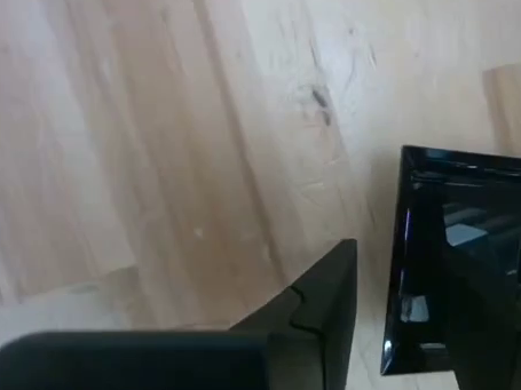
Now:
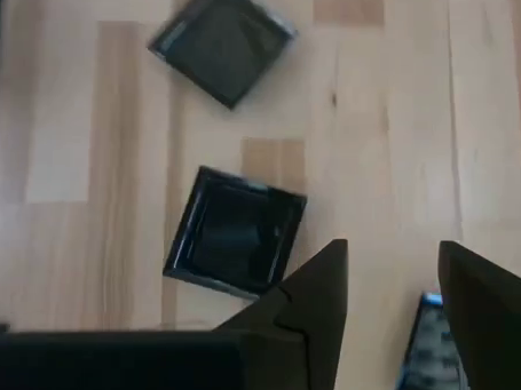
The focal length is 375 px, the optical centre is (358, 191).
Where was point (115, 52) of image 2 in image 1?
out of view
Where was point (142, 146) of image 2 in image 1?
out of view
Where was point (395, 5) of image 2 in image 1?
out of view
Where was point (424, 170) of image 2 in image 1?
out of view
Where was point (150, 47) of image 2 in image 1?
out of view
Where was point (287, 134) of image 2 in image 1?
out of view
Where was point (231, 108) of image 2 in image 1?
out of view
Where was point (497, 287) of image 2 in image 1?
on the gripper
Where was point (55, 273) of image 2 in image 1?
out of view
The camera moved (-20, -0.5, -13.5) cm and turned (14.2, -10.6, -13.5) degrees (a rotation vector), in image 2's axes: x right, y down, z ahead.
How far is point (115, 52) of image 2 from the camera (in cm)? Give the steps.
Match in image 1: out of view, so can't triangulate
Depth by eye ≈ 22.9 cm
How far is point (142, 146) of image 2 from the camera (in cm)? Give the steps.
Match in image 1: out of view, so can't triangulate
Depth by eye ≈ 22.3 cm
